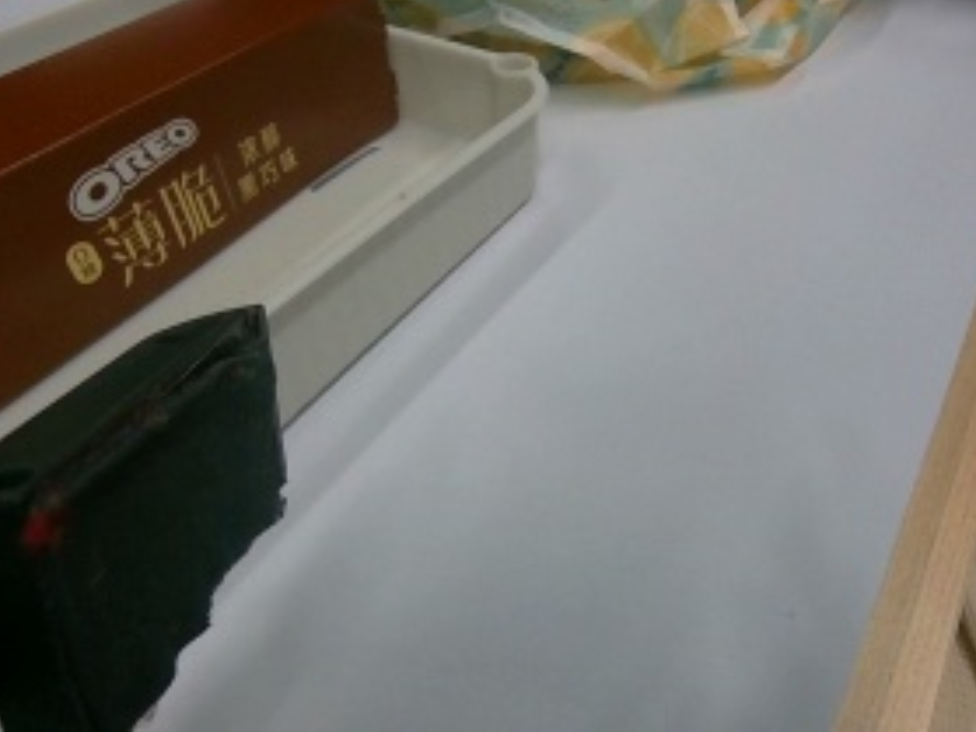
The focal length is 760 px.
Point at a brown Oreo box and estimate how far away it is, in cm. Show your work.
Position in the image: (43, 197)
Edges: (5, 74), (160, 291)
Size in pixels = sqrt((160 - 5)^2 + (291 - 74)^2) = 267 px
Real size: about 7.3 cm
Distance = focal length * real size / size in pixels = 760 * 7.3 / 267 = 20.8 cm
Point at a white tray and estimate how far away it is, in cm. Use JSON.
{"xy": [348, 257], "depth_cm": 19.3}
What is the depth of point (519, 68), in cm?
26.2
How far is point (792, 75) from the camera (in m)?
0.338
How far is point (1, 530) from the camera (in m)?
0.053
